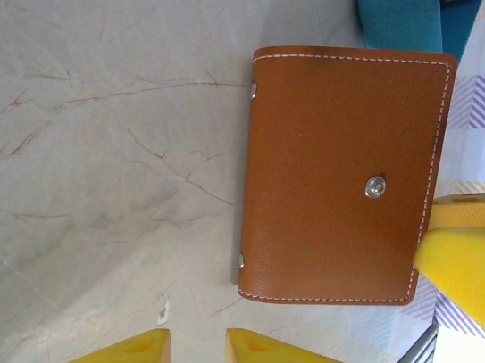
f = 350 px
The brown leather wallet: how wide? 7.7 centimetres
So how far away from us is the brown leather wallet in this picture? 13.6 centimetres
